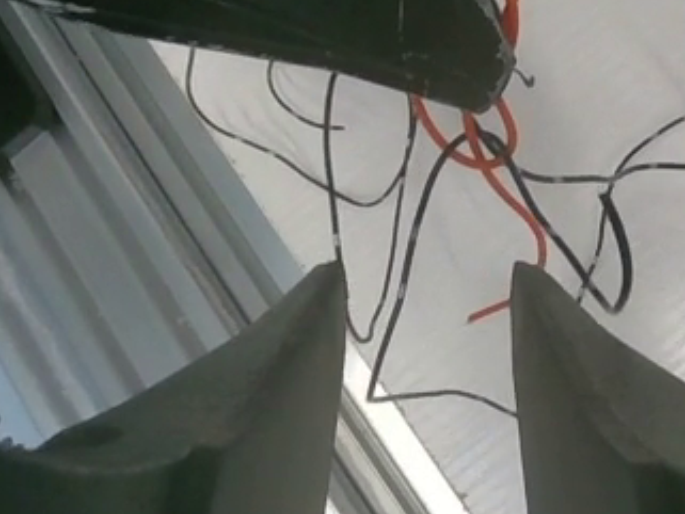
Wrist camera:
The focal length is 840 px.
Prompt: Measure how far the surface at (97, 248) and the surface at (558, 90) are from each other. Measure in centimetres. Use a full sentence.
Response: Measured in 3D, the distance from the surface at (97, 248) to the surface at (558, 90) is 19.2 cm.

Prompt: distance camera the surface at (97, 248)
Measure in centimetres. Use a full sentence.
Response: Seen from the camera, the surface at (97, 248) lies at a depth of 34.6 cm.

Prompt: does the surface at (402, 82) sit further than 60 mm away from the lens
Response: Yes

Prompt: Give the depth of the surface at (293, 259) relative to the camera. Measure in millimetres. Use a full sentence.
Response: Looking through the camera, the surface at (293, 259) is about 321 mm away.

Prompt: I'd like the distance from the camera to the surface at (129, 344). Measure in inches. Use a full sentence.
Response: The z-distance from the camera to the surface at (129, 344) is 13.4 in.

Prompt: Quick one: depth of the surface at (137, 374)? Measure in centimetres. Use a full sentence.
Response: Looking through the camera, the surface at (137, 374) is about 33.8 cm away.

